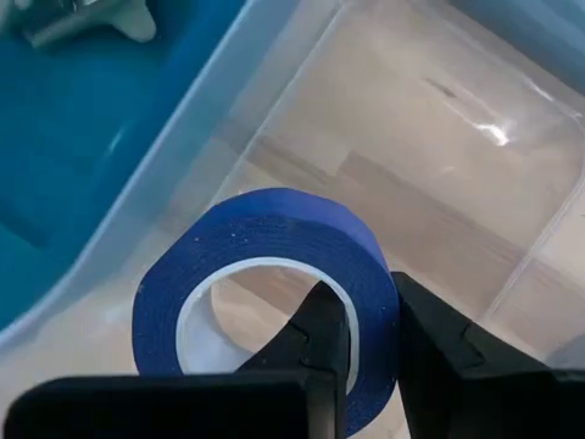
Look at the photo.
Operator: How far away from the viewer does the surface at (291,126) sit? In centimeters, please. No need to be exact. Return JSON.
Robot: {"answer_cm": 16}
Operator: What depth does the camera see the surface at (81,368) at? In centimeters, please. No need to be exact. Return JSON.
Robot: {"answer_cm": 17}
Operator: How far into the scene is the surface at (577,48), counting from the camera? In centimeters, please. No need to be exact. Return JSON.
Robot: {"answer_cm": 14}
